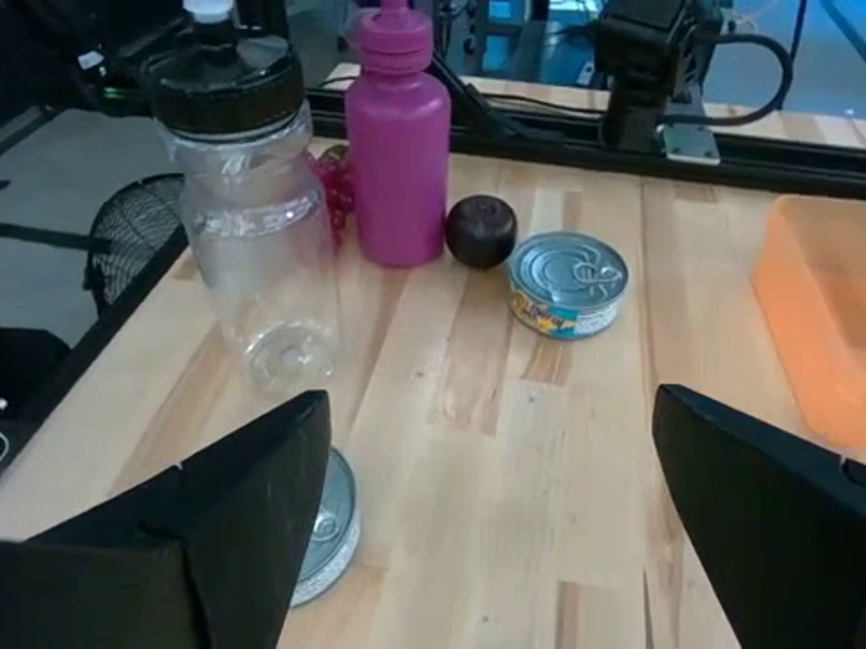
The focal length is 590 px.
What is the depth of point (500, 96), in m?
0.677
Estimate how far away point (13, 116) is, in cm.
229.0
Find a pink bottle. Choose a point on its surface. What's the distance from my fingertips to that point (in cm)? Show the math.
Where the fingertips would meet: pixel (507, 418), depth ≈ 10.9 cm
Pink bottle: pixel (399, 134), depth ≈ 38.8 cm
Forward = object depth - fingertip depth = 38.8 - 10.9 = 27.9 cm
Right of the fingertips ≈ -4.4 cm
Down from the fingertips ≈ -14.0 cm
Straight-line distance = √(forward² + right² + down²) = √(27.9² + (-4.4)² + (-14.0)²) = 31.5 cm
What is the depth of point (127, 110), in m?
0.650
